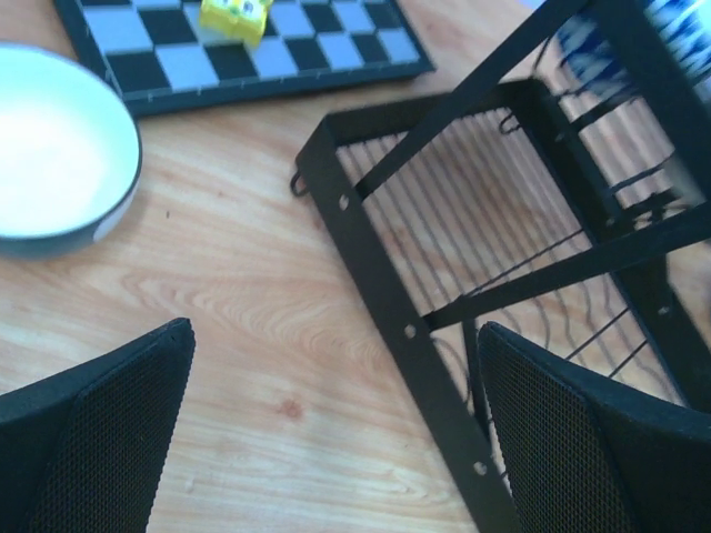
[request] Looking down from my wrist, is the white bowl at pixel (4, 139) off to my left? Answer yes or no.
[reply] Yes
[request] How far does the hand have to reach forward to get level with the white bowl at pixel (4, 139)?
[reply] 0.140 meters
